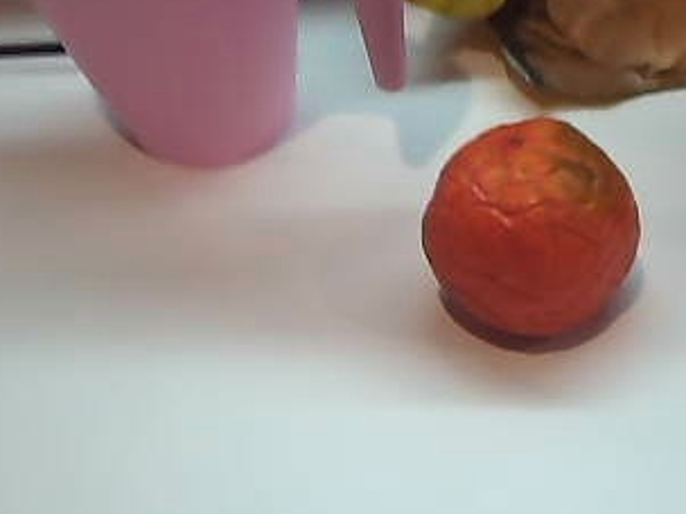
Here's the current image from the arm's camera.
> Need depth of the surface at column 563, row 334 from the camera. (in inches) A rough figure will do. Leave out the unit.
14
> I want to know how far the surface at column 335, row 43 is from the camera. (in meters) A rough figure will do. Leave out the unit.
0.54
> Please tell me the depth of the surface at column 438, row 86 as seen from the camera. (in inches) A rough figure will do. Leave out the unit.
19
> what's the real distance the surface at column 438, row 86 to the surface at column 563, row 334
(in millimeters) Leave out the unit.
169
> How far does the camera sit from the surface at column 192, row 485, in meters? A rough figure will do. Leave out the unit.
0.35
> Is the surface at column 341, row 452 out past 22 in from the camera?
nope
